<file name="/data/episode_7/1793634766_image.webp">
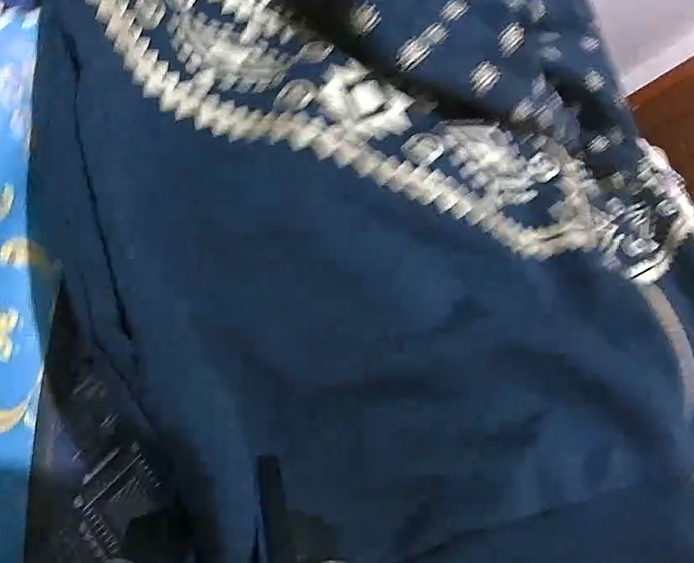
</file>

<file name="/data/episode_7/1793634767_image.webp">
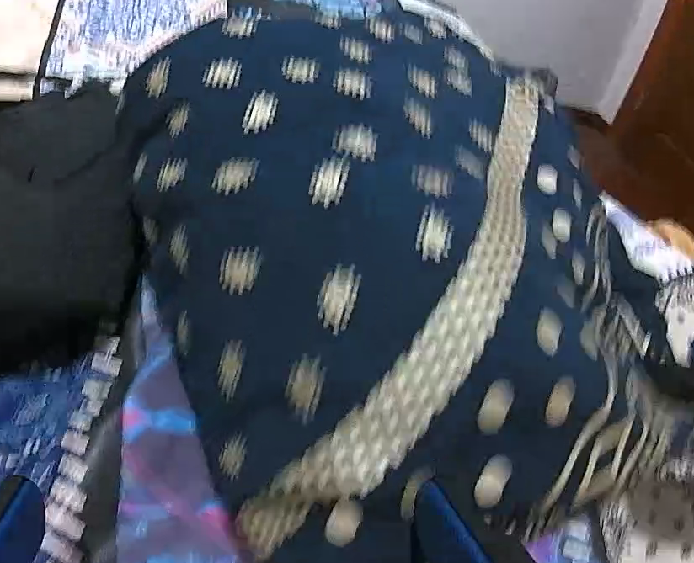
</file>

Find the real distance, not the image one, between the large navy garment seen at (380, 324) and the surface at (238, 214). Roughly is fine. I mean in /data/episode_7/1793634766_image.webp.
I'd say 51 millimetres.
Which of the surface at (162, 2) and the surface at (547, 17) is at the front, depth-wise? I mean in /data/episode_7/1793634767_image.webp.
the surface at (162, 2)
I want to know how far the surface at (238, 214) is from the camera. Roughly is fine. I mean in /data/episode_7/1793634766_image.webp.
Estimated at 143 millimetres.
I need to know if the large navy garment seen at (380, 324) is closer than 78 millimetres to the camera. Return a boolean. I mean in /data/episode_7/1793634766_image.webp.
False
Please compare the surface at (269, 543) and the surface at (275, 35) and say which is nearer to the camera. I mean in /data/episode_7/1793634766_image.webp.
The surface at (269, 543), by the look of it.
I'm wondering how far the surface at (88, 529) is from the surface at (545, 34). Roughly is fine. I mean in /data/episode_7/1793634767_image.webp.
The distance is about 1939 millimetres.
